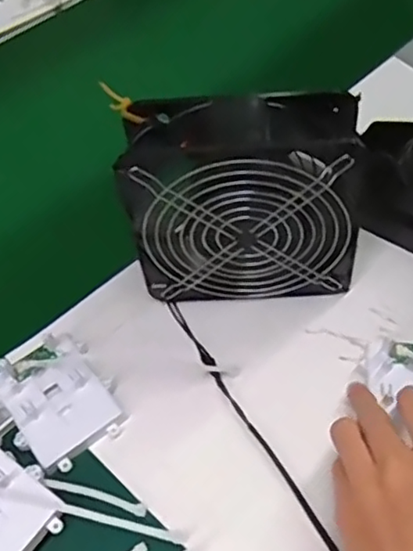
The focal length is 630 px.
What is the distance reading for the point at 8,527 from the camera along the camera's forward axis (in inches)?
14.48

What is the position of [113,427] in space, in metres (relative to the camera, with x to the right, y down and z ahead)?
(-0.061, 0.100, 0.417)

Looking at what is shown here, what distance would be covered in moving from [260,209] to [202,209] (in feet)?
0.119

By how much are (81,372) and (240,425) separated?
0.114 meters

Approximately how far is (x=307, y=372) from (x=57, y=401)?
6.68 inches

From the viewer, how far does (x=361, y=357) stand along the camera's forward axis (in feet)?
1.399

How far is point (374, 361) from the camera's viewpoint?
41.7 centimetres

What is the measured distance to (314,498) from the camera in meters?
0.374

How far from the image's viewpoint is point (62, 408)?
422 mm

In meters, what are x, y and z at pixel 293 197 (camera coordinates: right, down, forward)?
(0.054, -0.048, 0.385)

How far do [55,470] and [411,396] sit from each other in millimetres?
223

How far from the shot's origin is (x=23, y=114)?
75.6 cm

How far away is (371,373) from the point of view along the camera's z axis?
0.414 meters

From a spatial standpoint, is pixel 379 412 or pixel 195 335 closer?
pixel 379 412

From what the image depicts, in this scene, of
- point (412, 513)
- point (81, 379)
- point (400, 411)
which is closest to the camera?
point (412, 513)

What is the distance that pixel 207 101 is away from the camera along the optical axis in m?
0.390

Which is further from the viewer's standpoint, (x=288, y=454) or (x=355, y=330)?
(x=355, y=330)

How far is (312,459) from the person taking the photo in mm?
388

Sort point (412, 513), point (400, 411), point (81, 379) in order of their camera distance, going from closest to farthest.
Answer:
point (412, 513) < point (400, 411) < point (81, 379)

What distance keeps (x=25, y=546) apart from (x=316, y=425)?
186 mm

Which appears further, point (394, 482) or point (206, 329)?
point (206, 329)

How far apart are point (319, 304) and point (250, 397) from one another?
0.094 m

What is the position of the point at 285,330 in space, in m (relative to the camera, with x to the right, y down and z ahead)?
(0.058, 0.040, 0.453)
